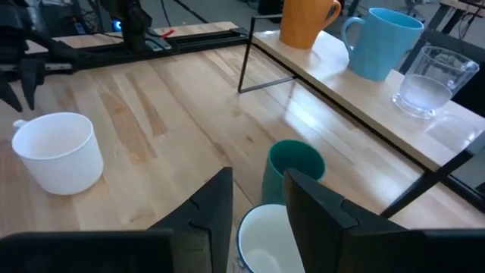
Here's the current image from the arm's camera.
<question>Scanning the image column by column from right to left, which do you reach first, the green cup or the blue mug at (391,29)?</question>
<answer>the blue mug</answer>
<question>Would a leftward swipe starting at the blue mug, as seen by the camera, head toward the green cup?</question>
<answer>yes</answer>
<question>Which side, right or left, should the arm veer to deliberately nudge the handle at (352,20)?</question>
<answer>right</answer>
